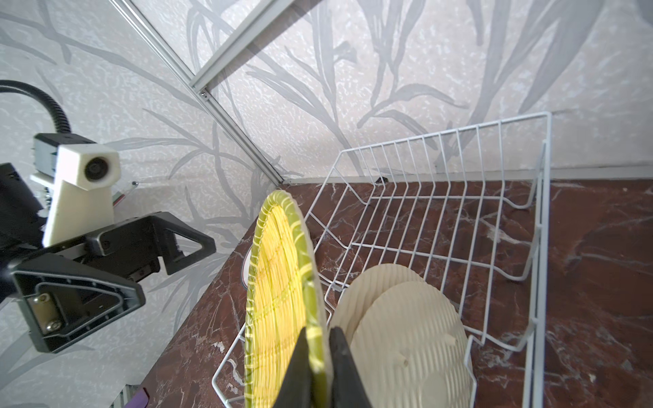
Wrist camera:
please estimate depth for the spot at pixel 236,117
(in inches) 29.4 inches.
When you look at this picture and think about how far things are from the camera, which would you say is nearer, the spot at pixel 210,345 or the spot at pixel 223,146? The spot at pixel 210,345.
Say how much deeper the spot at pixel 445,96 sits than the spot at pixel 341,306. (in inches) 6.0 inches.
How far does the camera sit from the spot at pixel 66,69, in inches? 21.1 inches.
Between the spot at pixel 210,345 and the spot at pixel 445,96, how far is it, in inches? 27.1 inches.
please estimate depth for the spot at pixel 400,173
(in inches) 21.8 inches.
